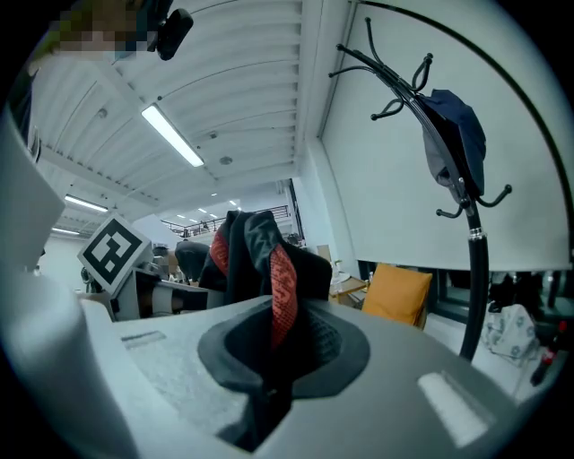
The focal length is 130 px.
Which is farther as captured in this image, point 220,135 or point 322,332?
point 220,135

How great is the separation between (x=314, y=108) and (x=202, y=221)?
437.3 centimetres

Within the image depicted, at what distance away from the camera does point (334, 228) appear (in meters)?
1.625

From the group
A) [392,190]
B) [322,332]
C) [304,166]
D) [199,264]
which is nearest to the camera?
[322,332]

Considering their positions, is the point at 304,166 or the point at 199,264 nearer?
the point at 199,264

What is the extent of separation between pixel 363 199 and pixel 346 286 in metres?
0.817

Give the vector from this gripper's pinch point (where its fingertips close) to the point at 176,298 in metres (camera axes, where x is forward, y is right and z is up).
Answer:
(0.000, -0.109, -0.019)

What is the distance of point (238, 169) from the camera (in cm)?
272.1

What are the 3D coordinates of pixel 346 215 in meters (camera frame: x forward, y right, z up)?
(1.605, 0.725, 0.164)

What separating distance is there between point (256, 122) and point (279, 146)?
71.1 cm

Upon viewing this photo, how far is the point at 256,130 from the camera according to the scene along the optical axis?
72.13 inches

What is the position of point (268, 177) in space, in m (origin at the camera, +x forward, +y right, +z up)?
(2.917, -0.447, 1.166)

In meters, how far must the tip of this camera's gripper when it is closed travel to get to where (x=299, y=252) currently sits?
0.037

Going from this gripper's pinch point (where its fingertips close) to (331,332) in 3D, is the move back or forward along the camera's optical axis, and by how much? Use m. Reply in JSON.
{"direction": "back", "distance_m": 0.043}

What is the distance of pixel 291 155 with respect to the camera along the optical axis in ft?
8.704

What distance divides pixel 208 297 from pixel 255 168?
3.119 meters

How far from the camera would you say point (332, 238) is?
5.519 feet

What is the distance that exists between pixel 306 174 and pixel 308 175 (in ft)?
0.633

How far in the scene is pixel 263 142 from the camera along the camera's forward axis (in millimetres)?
2154

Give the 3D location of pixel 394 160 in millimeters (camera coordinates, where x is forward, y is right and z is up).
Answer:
(713, 709, 462)

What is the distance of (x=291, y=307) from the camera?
0.277 feet

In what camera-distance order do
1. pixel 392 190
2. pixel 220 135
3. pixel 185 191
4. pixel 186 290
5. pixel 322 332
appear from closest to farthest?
pixel 322 332, pixel 186 290, pixel 392 190, pixel 220 135, pixel 185 191

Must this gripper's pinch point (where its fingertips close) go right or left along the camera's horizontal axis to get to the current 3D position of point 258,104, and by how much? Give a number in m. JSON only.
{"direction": "left", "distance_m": 0.385}

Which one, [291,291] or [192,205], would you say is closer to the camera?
[291,291]

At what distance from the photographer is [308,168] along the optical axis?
2.150 metres

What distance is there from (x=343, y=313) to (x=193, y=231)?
5.180m

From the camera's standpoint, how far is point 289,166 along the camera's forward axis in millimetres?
2932
